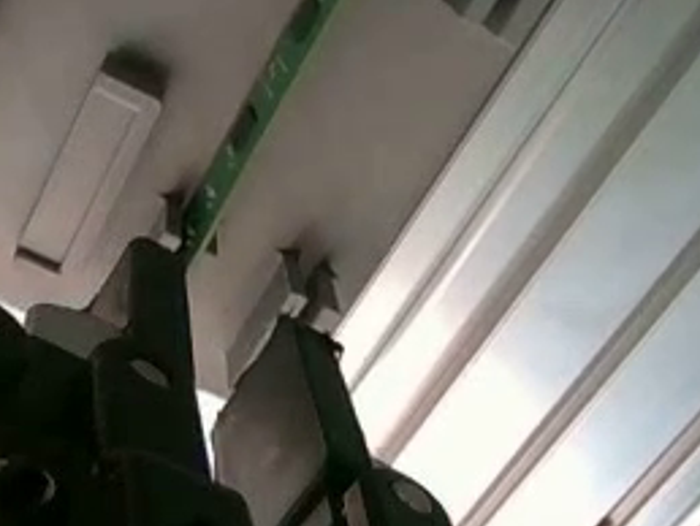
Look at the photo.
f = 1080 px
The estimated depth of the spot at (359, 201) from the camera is 29.6 cm.
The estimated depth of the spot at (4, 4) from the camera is 26.1 cm.
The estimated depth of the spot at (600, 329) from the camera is 32.7 cm.
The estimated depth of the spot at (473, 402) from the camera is 33.3 cm.
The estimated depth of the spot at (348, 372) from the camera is 32.4 cm.
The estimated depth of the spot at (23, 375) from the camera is 10.8 cm.
